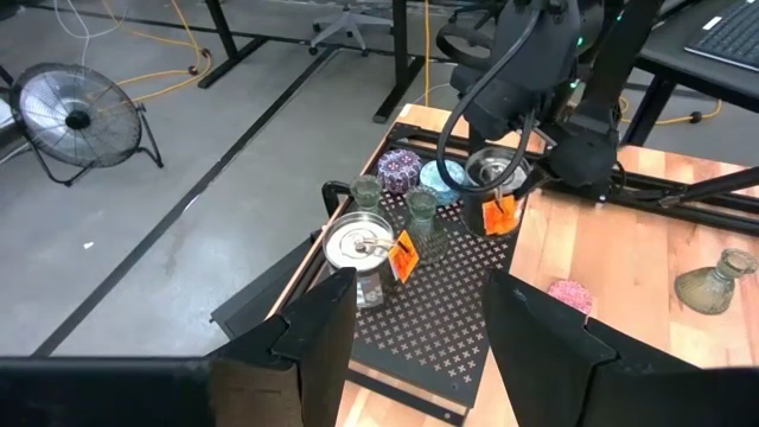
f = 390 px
Give the straight-line distance between the purple-speckled holder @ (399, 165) and the tool tip. Measure in inches. Just the number.
Answer:
17.5
